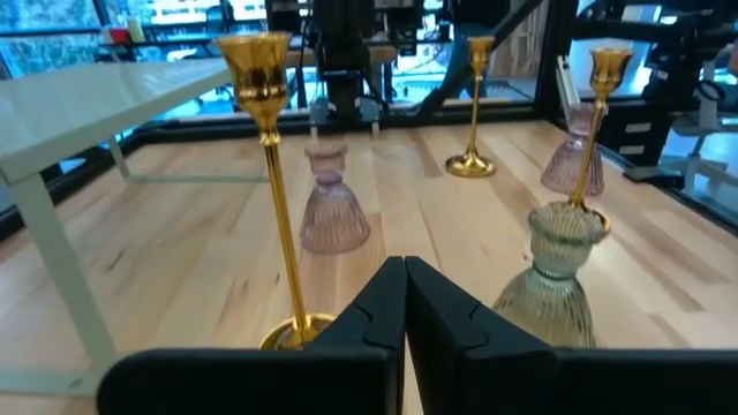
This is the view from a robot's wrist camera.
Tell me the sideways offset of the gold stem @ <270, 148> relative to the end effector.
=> 2.3 in left
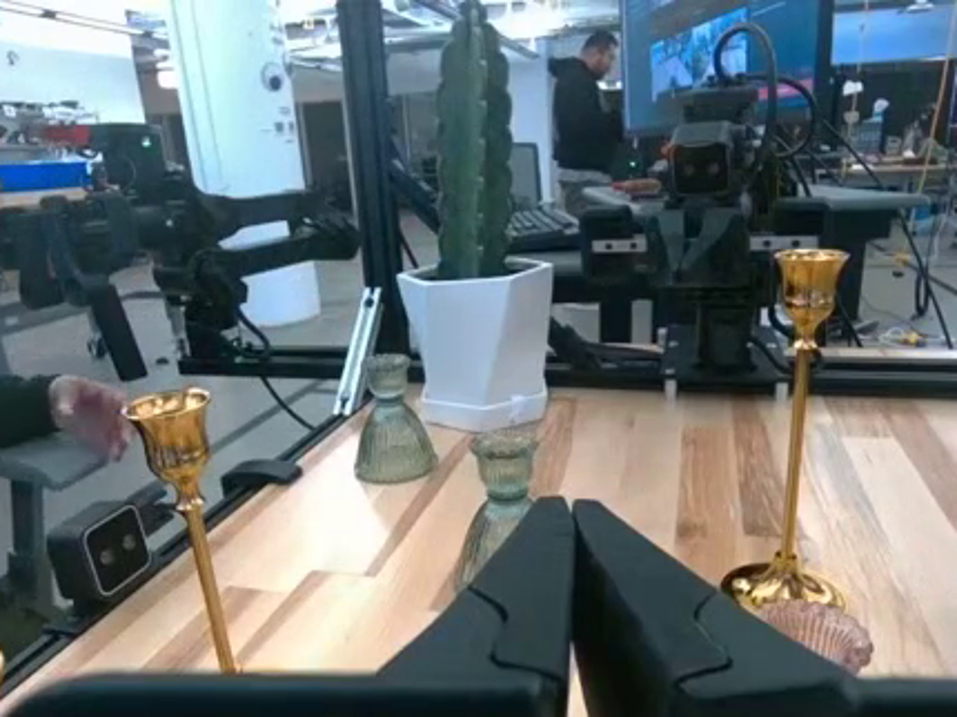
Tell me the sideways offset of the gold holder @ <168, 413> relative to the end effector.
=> 5.3 in left
